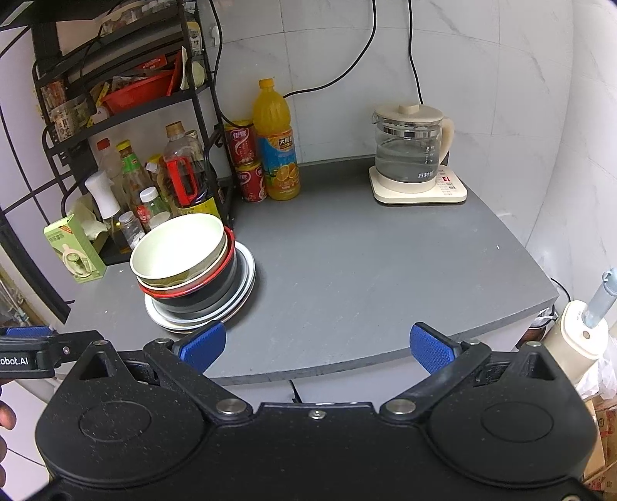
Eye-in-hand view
depth from camera for the surface at (358, 252)
Measure in cm. Tell me briefly.
=> It's roughly 51.3 centimeters from the lens.
Report the depth difference of the surface at (539, 205) with respect to the surface at (73, 194). Measure in cm. Tell me briefly.
=> The surface at (539, 205) sits 34.9 centimeters further back.
How far off is the surface at (456, 134) from whoever took this picture? Measure in cm. Tell me briefly.
=> The camera is 68.5 centimeters from the surface at (456, 134).
Give the depth of the surface at (348, 199) relative to the camera. Measure in cm. Tell me briefly.
=> Looks like 64.4 centimeters.
Please report the distance between the lens and the surface at (181, 185). Measure in cm. Tell me briefly.
=> 47.5 centimeters.
Depth reading at the surface at (97, 273)? Measure in cm. Tell me briefly.
=> About 52.0 centimeters from the camera.
In the actual world, the surface at (181, 185) is how far from the surface at (456, 134)? Measure in cm. Tell me briefly.
=> Around 71.3 centimeters, point to point.
dist the surface at (358, 252) to the surface at (348, 199)? Measure in cm. Tell me briefly.
=> Best guess: 17.9 centimeters.
